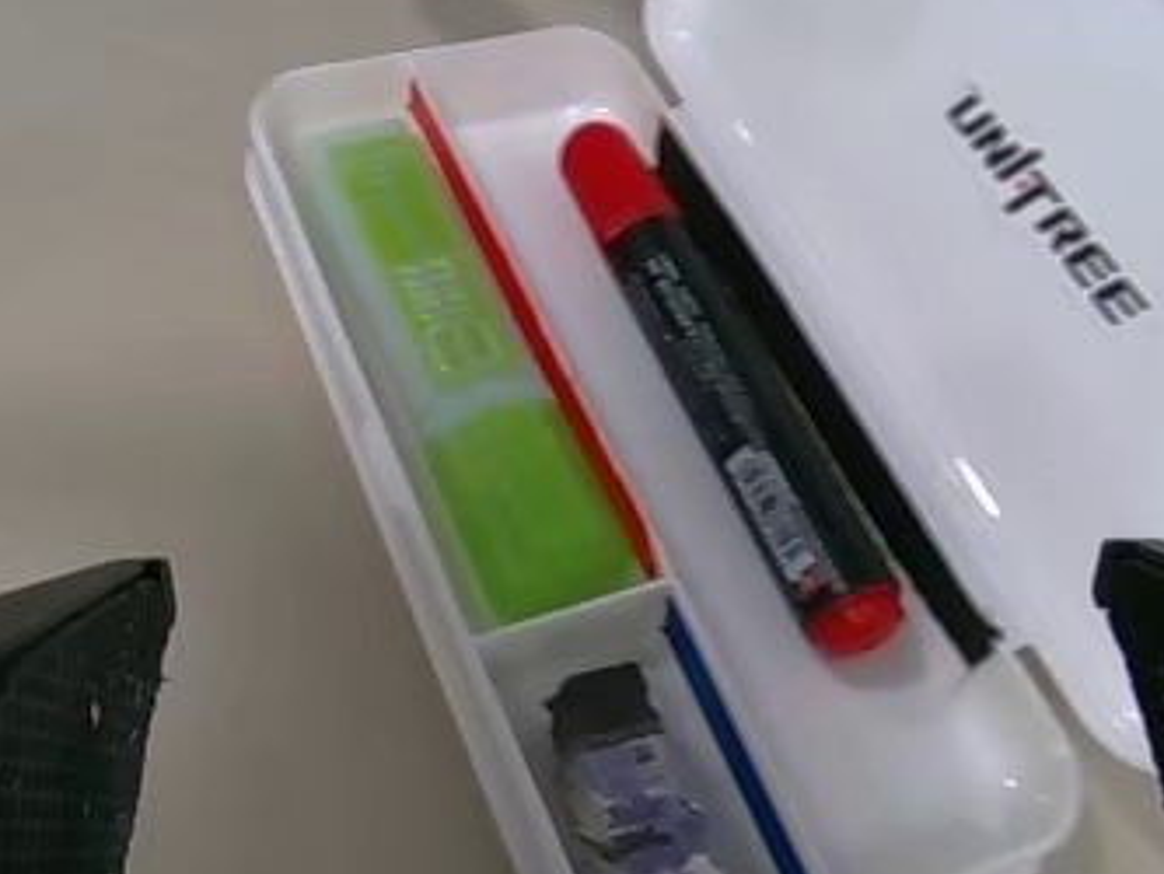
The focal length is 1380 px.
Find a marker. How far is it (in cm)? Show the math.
Position in the image: (812, 536)
Endpoints: (686, 411), (771, 363)
Apparent span = sqrt((771 - 686)**2 + (411 - 363)**2) = 98 px
True span ~ 1.9 cm
Depth = focal length * true span / apparent span = 1380 * 1.9 / 98 = 26.8 cm
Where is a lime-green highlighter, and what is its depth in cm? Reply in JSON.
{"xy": [533, 533], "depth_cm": 24.2}
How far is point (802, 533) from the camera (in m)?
0.25
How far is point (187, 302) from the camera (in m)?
0.27
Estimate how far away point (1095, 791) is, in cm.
23.6
